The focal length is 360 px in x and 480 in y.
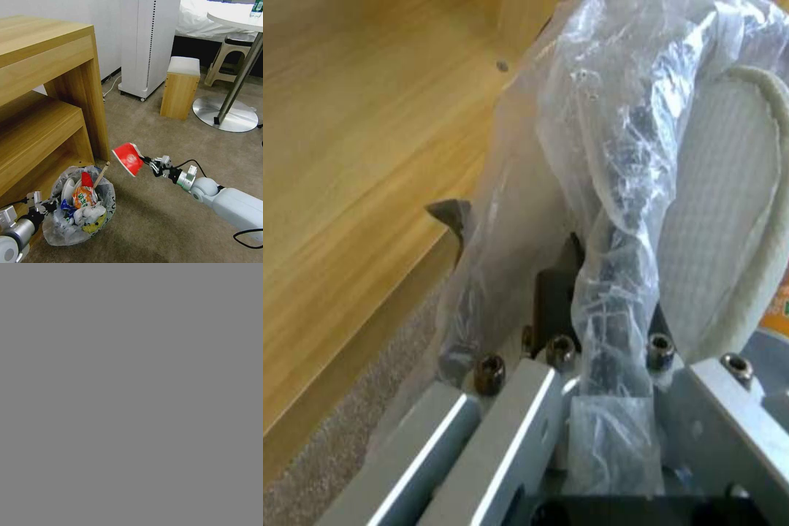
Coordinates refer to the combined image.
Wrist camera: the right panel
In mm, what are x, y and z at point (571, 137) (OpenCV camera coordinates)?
(17, -34, 127)

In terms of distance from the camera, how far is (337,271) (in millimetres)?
258

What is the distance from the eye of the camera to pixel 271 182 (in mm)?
268

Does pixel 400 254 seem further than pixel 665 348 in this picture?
Yes

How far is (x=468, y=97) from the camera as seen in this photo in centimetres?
36.8

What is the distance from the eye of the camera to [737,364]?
0.094 metres

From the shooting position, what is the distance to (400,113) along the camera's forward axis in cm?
33.0

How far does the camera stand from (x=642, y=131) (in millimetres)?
115

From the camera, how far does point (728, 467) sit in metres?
0.075

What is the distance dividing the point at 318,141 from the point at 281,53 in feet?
0.253

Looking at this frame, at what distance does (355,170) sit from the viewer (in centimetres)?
29.3

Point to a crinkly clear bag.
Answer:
[612, 182]

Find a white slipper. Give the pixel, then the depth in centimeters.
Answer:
(730, 205), 13.5 centimeters

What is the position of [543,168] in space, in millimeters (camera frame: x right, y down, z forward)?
(7, -29, 147)

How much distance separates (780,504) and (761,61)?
5.60 inches

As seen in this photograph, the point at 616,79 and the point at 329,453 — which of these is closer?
the point at 616,79

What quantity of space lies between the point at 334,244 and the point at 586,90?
8.46 inches

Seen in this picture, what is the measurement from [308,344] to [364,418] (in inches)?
3.88
